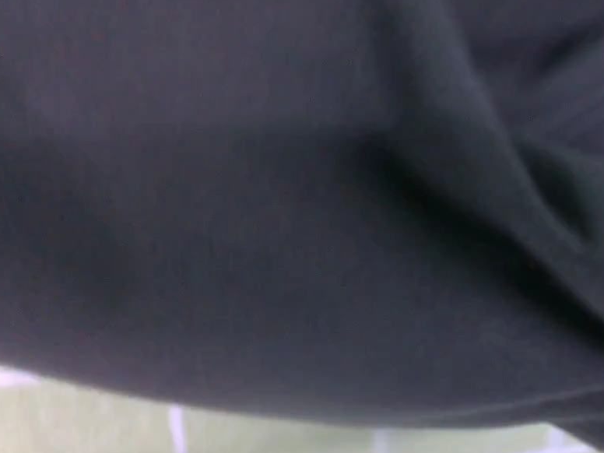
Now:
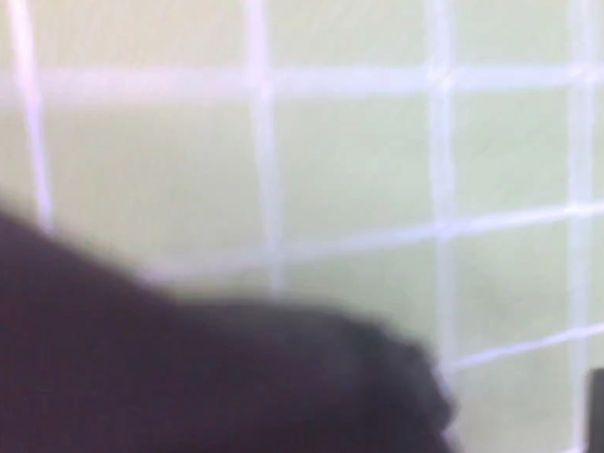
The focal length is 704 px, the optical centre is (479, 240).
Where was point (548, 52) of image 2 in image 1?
out of view
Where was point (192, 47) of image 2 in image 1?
out of view
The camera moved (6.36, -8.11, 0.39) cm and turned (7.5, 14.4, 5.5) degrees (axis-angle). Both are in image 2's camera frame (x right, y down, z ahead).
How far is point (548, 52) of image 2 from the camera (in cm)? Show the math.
In image 1: out of view, so can't triangulate
Depth by eye ~ 20.0 cm
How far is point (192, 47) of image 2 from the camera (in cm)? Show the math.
In image 1: out of view, so can't triangulate
Depth by eye ~ 15.8 cm
